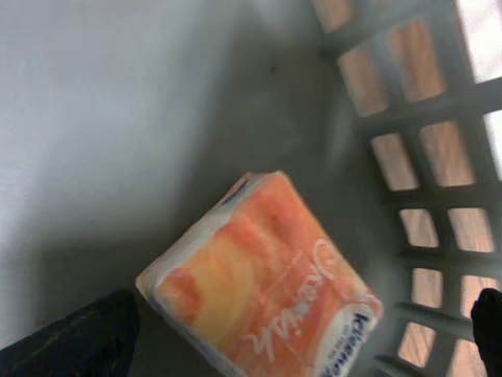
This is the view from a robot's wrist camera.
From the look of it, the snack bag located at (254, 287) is 9.6 centimeters from the camera.
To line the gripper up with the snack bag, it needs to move 1.3 centimeters to the left.
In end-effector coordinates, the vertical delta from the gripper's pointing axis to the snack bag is 0.5 centimeters up.
